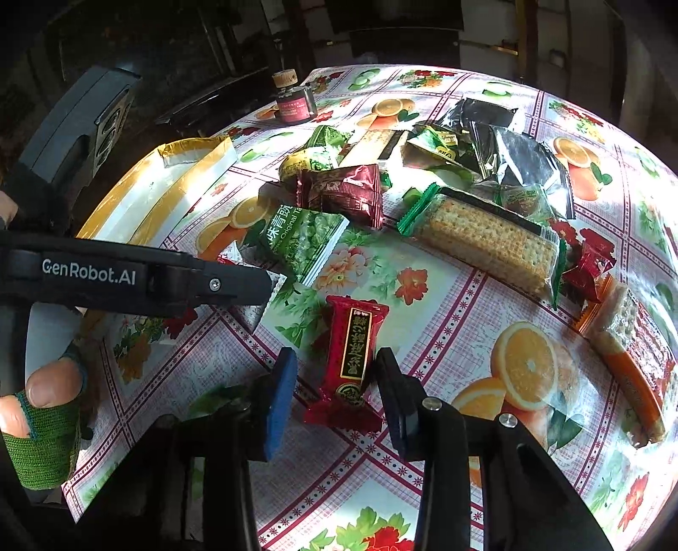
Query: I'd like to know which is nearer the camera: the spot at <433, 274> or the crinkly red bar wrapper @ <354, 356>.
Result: The crinkly red bar wrapper @ <354, 356>
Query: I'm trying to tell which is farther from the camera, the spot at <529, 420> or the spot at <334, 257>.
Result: The spot at <334, 257>
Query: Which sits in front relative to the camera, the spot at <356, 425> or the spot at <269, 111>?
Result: The spot at <356, 425>
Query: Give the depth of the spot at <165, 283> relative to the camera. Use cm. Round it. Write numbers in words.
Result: Seven centimetres
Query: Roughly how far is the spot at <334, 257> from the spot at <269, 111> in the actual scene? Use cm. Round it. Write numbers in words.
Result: Forty-three centimetres
